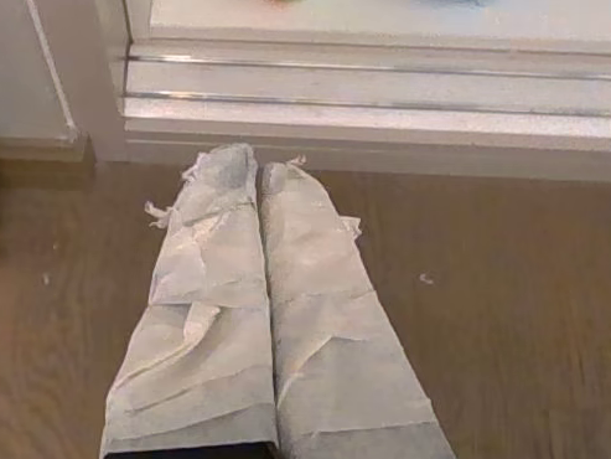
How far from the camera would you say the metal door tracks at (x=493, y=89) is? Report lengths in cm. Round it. 79cm or so.
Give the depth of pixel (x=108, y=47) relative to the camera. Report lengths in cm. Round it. Approximately 65cm.
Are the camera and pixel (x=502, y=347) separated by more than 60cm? Yes
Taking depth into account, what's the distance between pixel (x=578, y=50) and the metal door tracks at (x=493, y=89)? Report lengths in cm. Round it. Close to 10cm.
